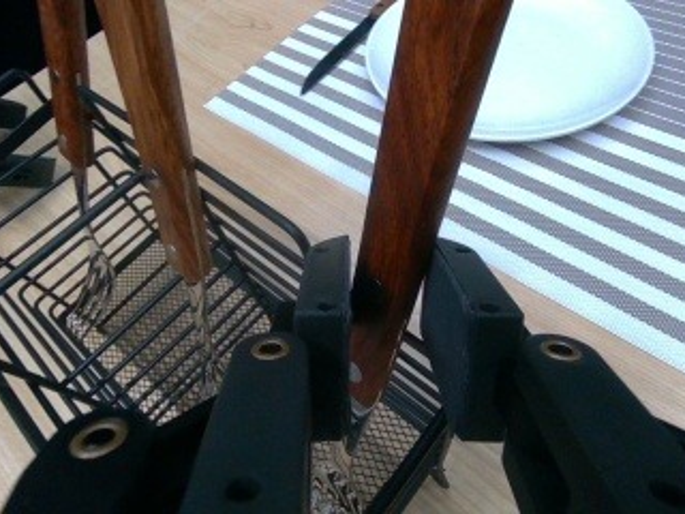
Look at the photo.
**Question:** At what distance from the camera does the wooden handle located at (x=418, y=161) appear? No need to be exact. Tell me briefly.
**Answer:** Its depth is about 3in.

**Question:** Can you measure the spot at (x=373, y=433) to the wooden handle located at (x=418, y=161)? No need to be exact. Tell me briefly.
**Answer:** It comes to 7in.

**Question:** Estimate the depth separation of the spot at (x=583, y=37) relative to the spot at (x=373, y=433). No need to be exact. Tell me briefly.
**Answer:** 5in behind.

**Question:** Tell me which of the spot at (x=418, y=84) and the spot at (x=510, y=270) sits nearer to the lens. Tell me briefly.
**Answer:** The closer one is the spot at (x=418, y=84).

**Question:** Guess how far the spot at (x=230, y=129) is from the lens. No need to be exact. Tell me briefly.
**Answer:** It's 14in away.

